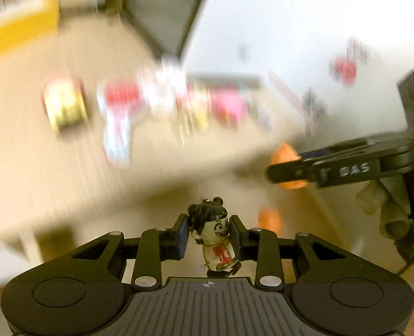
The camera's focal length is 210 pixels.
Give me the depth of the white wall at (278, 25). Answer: 27.0 centimeters
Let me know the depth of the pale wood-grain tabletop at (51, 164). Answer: 17.0 centimeters
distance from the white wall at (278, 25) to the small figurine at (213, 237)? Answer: 32.2 centimeters
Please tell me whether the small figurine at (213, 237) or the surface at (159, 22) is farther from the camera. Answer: The surface at (159, 22)
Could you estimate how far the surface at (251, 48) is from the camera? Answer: 29.2 centimeters
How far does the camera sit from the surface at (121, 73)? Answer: 28.1 centimeters
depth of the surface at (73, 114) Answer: 19.9 centimeters
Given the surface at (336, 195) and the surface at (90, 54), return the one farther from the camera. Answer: The surface at (336, 195)
